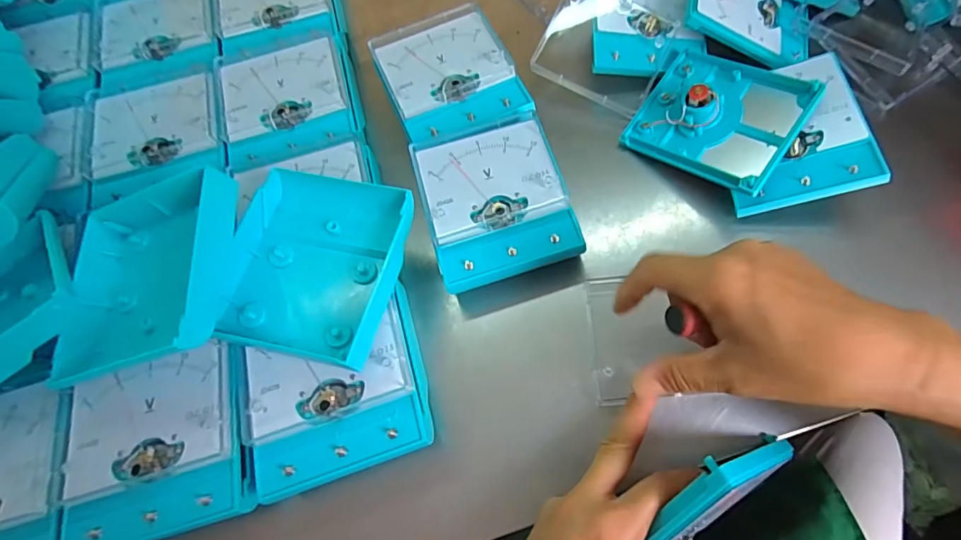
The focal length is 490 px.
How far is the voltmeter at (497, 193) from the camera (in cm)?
35.6
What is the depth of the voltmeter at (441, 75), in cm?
40.8
